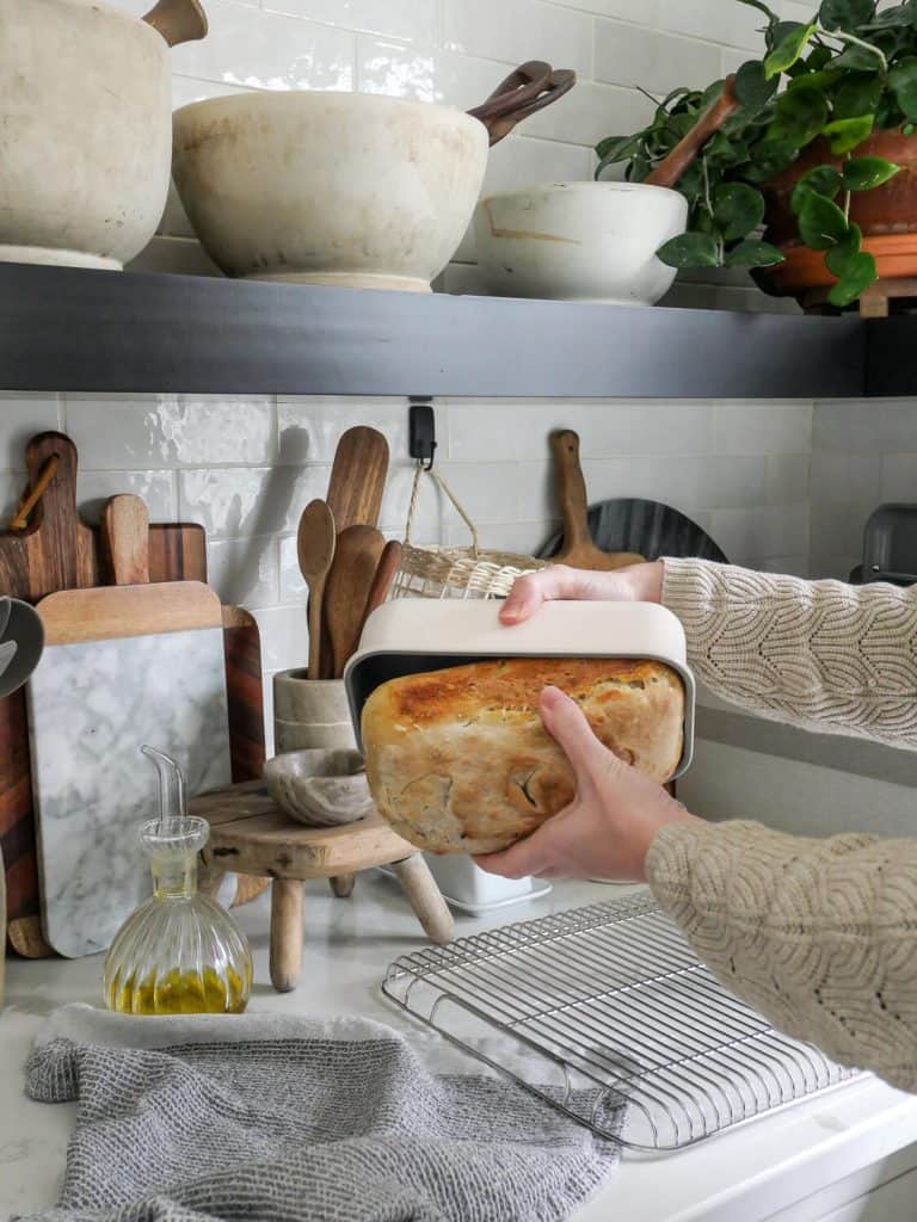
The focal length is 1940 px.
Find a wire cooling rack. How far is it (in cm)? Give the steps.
Position in the image: (610, 1023)
Opposite edges: (398, 961), (849, 1078)
Size in pixels = sqrt((849 - 398)^2 + (1078 - 961)^2) = 466 px
Physical size ≈ 38.5 cm
Depth = focal length * physical size / size in pixels = 1940 * 38.5 / 466 = 160.3 cm
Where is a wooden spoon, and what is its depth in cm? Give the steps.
Position in the image: (315, 569)
Opposite edges: (314, 678), (315, 500)
Size in pixels = sqrt((315 - 314)^2 + (678 - 500)^2) = 178 px
Physical size ≈ 16.8 cm
Depth = focal length * physical size / size in pixels = 1940 * 16.8 / 178 = 183.1 cm
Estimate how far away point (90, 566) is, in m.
1.797
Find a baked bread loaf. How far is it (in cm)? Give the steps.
Position in the image: (504, 744)
Opposite edges: (369, 779), (682, 699)
Size in pixels = sqrt((682 - 369)^2 + (779 - 699)^2) = 323 px
Physical size ≈ 21.3 cm
Depth = focal length * physical size / size in pixels = 1940 * 21.3 / 323 = 127.9 cm
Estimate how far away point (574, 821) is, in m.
1.276
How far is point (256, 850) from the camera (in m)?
1.668
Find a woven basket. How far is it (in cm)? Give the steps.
Position in the image: (455, 562)
Opposite edges: (402, 545), (543, 567)
Size in pixels = sqrt((543 - 402)^2 + (567 - 545)^2) = 143 px
Physical size ≈ 13.6 cm
Depth = focal length * physical size / size in pixels = 1940 * 13.6 / 143 = 184.5 cm
